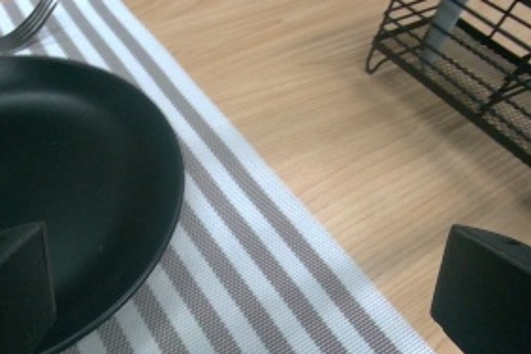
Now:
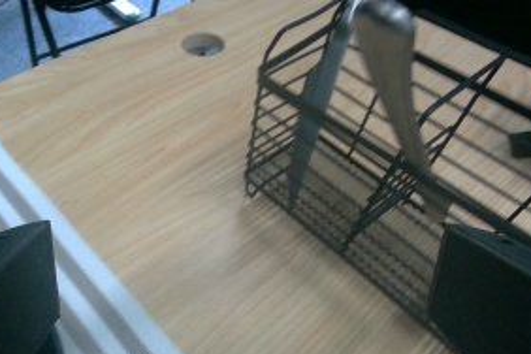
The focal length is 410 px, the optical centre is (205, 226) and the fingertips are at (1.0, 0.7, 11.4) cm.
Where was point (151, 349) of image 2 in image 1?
[261, 183]
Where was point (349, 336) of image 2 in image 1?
[469, 207]
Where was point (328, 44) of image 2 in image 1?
out of view
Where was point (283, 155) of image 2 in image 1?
[421, 28]
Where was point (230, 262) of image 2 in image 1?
[346, 125]
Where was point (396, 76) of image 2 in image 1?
out of view
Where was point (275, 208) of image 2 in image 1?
[398, 84]
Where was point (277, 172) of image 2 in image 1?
[412, 42]
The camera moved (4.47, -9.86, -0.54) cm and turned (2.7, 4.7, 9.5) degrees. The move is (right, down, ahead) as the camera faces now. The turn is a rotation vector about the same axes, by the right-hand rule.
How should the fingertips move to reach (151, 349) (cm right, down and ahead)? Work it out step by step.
Same point in image 1: (261, 183)
Lens distortion: small
With the camera's turn undone = (261, 183) rotated by (-2.7, -4.7, -9.5) degrees = (221, 197)
Parallax in y = 197 - 349 = -152 px
Pixels from centre = 197 - 226 = -29 px
Depth = (focal length * move down - pixels from centre * move ahead) / parallax = (410 * (-9.86) - (-29) * (-0.54)) / (-152) = (-4042.6 - 15.66) / (-152) = -4058.26 / (-152) = 26.7 cm
Right of the camera = (x - centre x) * depth / focal length = (151 - 205) * 26.7 / 410 = -3.5 cm
Down from the camera = (y - centre y) * depth / focal length = (349 - 226) * 26.7 / 410 = 8.0 cm
Offset = (right, down, depth) - fingertips = (-3.5, 8.0, 26.7) - (1.0, 0.7, 11.4) = (-4.5, 7.3, 15.3) cm
Would the fingertips close on that exact spot? no
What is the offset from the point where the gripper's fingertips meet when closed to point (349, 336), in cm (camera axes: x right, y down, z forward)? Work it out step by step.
Same point in image 1: (469, 207)
Lens distortion: small
With the camera's turn undone = (469, 207) rotated by (-2.7, -4.7, -9.5) degrees = (418, 188)
Parallax in y = 188 - 336 = -148 px
Pixels from centre = 188 - 226 = -38 px
Depth = (focal length * move down - pixels from centre * move ahead) / parallax = (410 * (-9.86) - (-38) * (-0.54)) / (-148) = (-4042.6 - 20.52) / (-148) = -4063.12 / (-148) = 27.5 cm
Right of the camera = (x - centre x) * depth / focal length = (349 - 205) * 27.5 / 410 = 9.7 cm
Down from the camera = (y - centre y) * depth / focal length = (336 - 226) * 27.5 / 410 = 7.4 cm
Offset = (right, down, depth) - fingertips = (9.7, 7.4, 27.5) - (1.0, 0.7, 11.4) = (8.7, 6.7, 16.1) cm
Would the fingertips close on that exact spot? no
